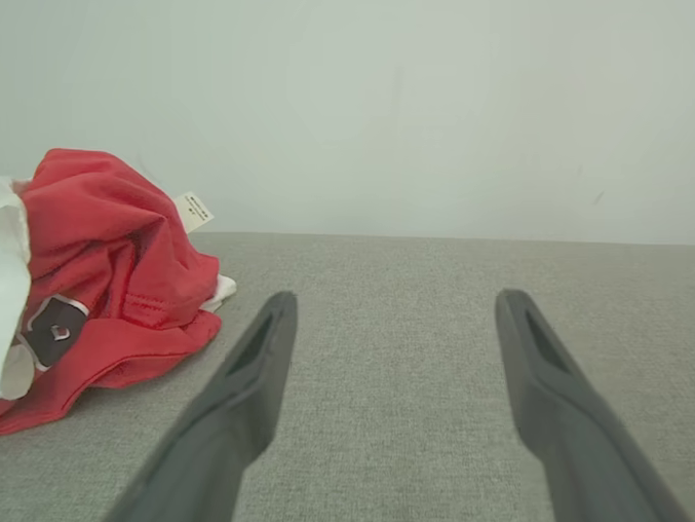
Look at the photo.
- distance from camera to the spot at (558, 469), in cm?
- Roughly 7.0 cm from the viewpoint.
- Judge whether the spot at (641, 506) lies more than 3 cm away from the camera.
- yes
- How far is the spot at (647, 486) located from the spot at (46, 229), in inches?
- Around 10.8 in, point to point.
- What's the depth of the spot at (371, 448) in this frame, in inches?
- About 9.4 in.
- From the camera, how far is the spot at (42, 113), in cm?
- About 62.5 cm.
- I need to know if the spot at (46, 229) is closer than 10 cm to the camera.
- no
